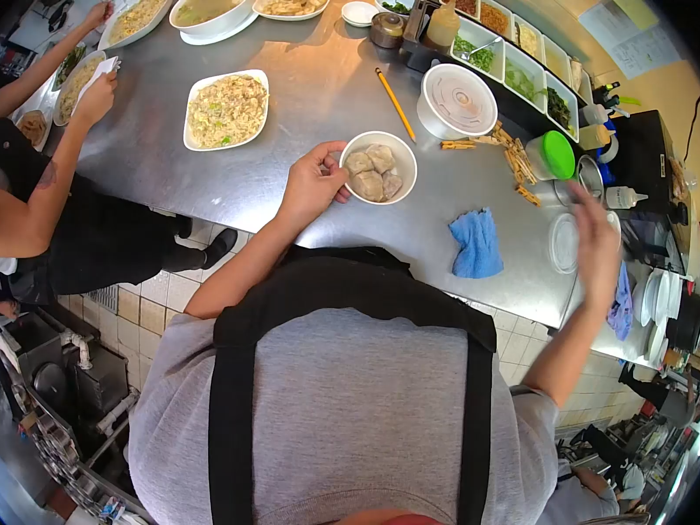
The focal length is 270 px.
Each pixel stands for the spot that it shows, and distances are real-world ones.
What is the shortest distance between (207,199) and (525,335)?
6.035 feet

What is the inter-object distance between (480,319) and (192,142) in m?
0.48

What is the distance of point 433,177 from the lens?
441 millimetres

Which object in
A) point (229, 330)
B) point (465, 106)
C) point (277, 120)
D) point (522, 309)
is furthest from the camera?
point (522, 309)

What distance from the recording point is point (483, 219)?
0.45 m

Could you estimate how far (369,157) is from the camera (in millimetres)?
381

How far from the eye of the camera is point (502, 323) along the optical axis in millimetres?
1419

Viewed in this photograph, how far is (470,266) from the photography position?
45.2 centimetres

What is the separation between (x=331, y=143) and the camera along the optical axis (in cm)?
33.5

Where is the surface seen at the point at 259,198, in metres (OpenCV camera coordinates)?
(-0.149, -0.108, 0.420)

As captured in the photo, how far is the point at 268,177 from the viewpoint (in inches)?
16.35

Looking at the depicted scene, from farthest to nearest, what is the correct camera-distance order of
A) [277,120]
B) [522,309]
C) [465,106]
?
[522,309], [277,120], [465,106]

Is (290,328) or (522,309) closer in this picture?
(290,328)

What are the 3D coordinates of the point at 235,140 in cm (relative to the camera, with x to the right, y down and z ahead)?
(-17.8, -19.6, 36.7)

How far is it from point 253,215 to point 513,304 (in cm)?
53.9

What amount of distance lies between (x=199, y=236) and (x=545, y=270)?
1.43 m

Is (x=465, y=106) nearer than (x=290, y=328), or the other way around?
(x=290, y=328)

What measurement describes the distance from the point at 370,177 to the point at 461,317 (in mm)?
243

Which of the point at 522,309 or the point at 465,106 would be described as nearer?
the point at 465,106

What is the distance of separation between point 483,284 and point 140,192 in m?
0.70

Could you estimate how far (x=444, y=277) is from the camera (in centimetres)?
46.6

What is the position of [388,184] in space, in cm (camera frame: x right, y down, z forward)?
(5.9, -12.0, 39.8)

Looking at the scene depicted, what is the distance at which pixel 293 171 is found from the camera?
318 mm
